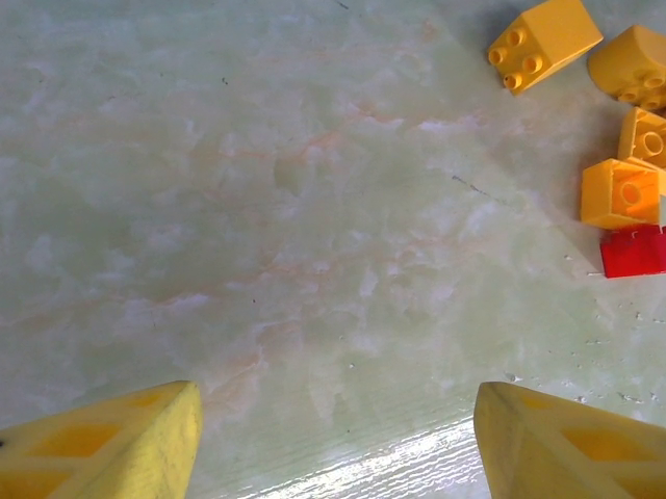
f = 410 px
The red lego lies roughly 19.7 centimeters from the fingertips.
